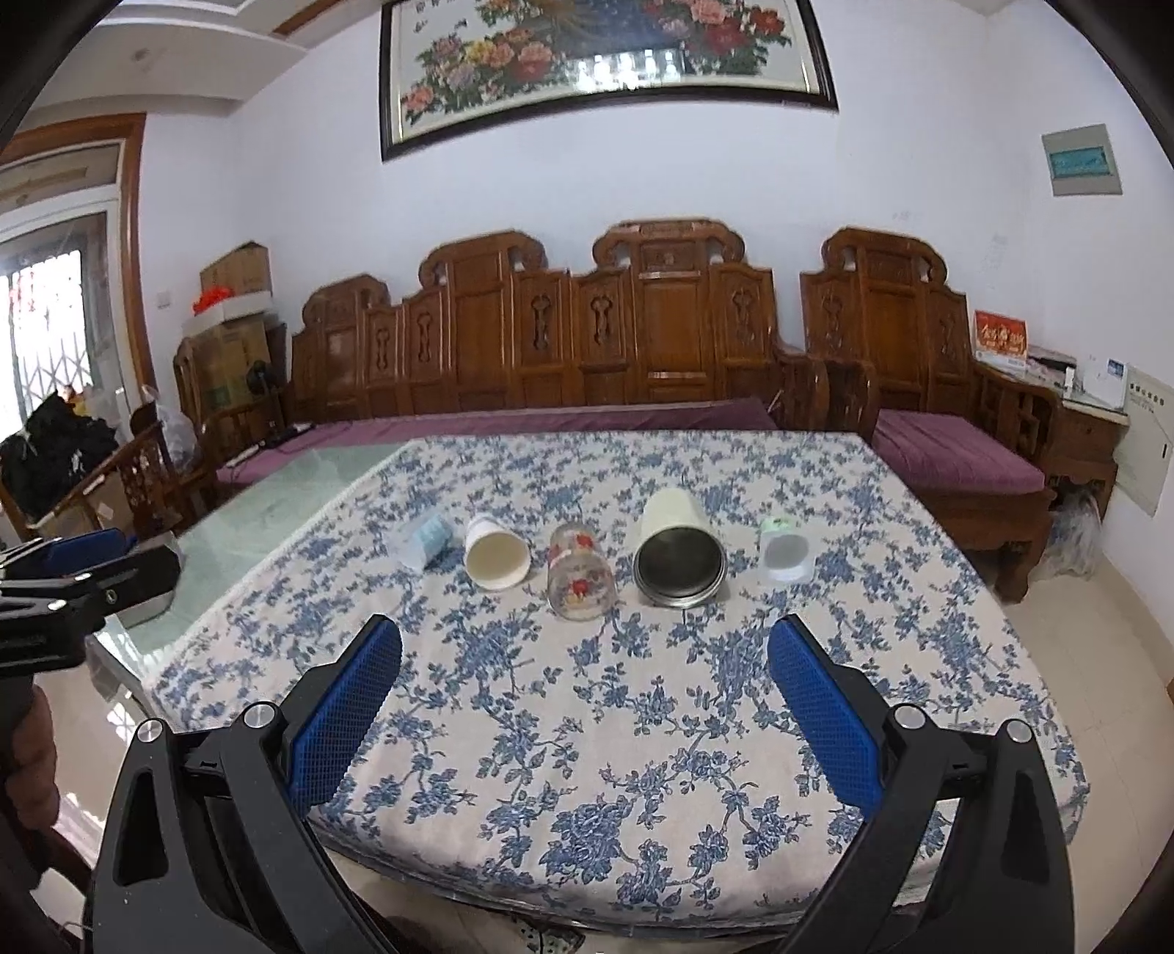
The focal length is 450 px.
(1) Estimate how far the tumbler at <679, 547> lies from the small cup at <786, 551> in the physical scene.
a. 22.6 centimeters
b. 11.3 centimeters
Solution: b
(2) how wide would u say the paper cup at <496, 555> is
a. 2.3 centimeters
b. 4.3 centimeters
c. 8.1 centimeters
Solution: c
(3) Say how far the blue cup at <425, 541> is from the paper cup at <496, 555>.
a. 2.1 centimeters
b. 3.6 centimeters
c. 10.4 centimeters
d. 6.1 centimeters
Solution: c
